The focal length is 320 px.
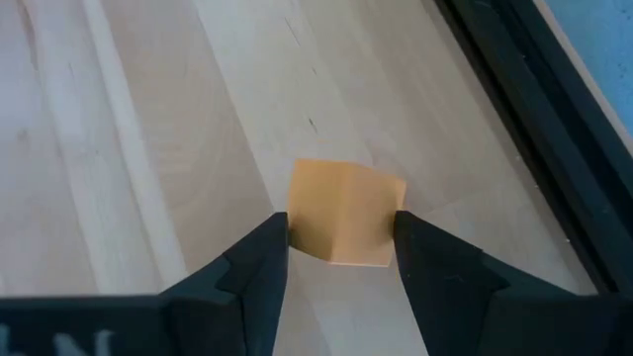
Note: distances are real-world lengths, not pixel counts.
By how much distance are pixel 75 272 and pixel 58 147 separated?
0.062 m

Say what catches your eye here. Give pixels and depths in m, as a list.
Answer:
- small orange block (344, 214): 0.099 m

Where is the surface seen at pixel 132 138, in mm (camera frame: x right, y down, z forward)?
(-86, -19, 150)

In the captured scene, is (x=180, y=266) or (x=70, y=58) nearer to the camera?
(x=180, y=266)

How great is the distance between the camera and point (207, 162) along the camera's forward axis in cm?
14.1

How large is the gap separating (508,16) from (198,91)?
0.420ft

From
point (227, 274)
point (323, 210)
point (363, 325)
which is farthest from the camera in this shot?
point (363, 325)

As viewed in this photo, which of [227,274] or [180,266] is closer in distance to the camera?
[227,274]

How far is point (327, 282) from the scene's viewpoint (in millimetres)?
126

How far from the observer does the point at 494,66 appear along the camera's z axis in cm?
12.0

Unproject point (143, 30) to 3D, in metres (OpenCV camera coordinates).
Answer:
(-0.083, -0.072, 0.154)

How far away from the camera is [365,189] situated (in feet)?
0.334

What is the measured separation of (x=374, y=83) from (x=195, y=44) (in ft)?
0.280

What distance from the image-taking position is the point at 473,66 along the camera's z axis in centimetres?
12.3

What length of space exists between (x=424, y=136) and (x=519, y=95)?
35 mm

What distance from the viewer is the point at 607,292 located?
10.8 cm

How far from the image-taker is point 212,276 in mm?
64

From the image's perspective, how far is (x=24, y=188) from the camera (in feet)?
0.521
